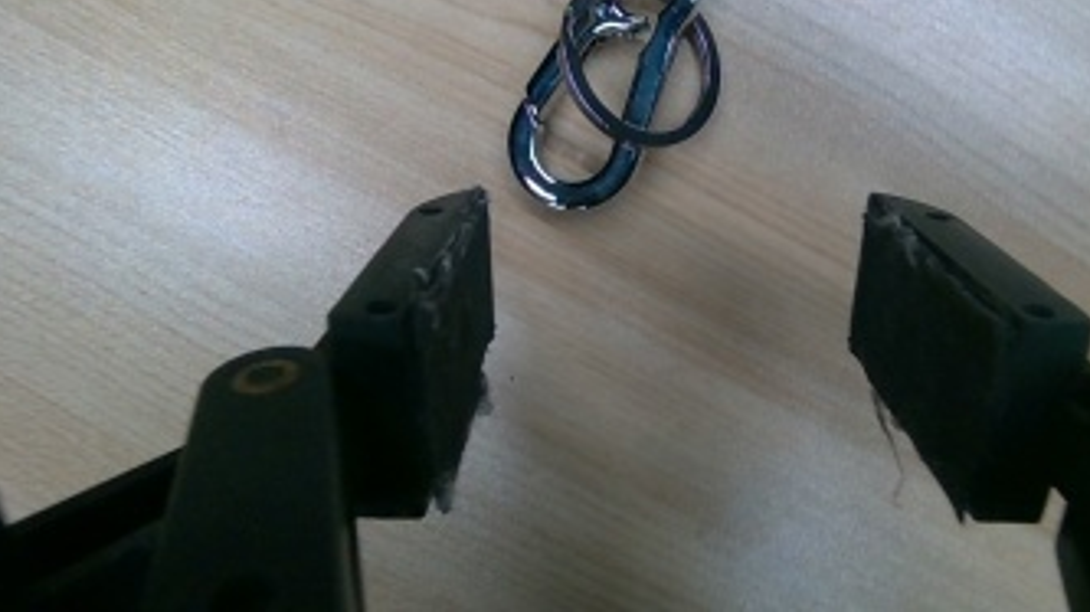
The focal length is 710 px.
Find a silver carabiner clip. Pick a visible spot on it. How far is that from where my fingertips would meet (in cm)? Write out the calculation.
Where the fingertips would meet: at (673, 260), depth ≈ 11.2 cm
Silver carabiner clip: at (597, 18), depth ≈ 12.0 cm
Ahead = object depth − fingertip depth = 12.0 − 11.2 = 0.8 cm
Right of the fingertips ≈ -1.2 cm
Down from the fingertips ≈ -4.0 cm
Total distance = √(ahead² + right² + down²) = √(0.8² + (-1.2)² + (-4.0)²) = 4.3 cm
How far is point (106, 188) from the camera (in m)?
0.126
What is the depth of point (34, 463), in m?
0.129
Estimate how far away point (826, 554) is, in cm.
13.0
